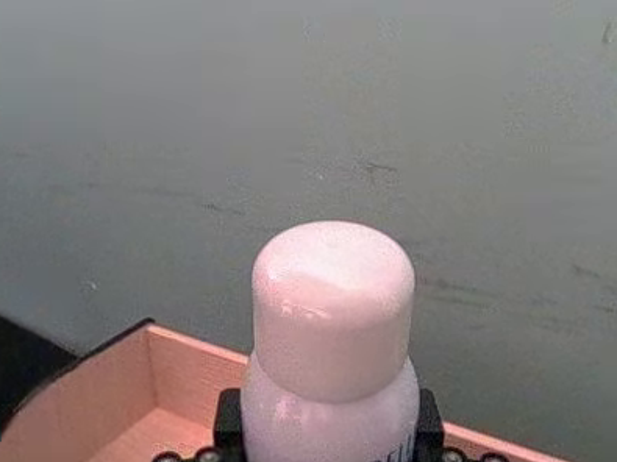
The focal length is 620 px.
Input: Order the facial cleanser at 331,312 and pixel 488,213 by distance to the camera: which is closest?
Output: That's the facial cleanser at 331,312.
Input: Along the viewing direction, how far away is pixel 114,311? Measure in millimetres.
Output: 520 mm, roughly.
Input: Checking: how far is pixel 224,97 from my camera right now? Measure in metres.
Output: It's 0.367 m away.
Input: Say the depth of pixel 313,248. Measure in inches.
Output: I'd say 4.9 in.
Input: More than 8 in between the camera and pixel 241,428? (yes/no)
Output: No
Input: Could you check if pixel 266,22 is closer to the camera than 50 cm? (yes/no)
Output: Yes
